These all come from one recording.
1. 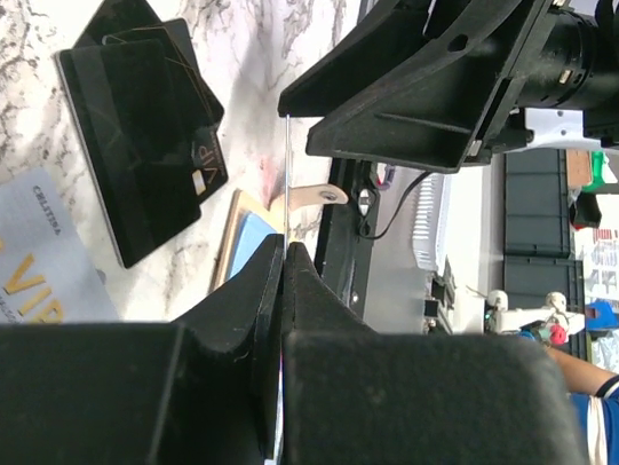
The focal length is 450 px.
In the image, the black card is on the left.
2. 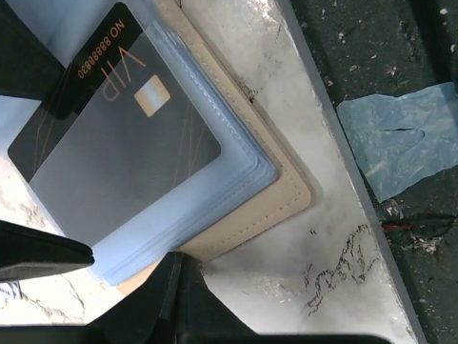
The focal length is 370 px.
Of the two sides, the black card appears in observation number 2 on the left.
